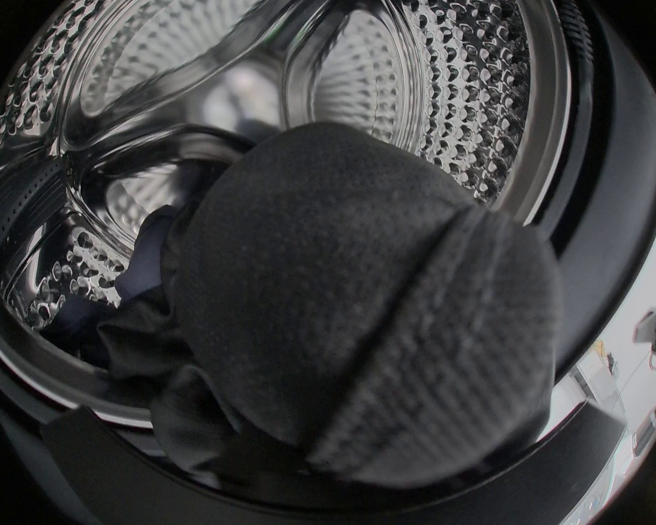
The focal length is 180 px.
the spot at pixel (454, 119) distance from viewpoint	17.6 centimetres
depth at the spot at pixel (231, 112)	13.5 centimetres
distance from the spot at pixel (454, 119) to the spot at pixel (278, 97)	22.6 centimetres
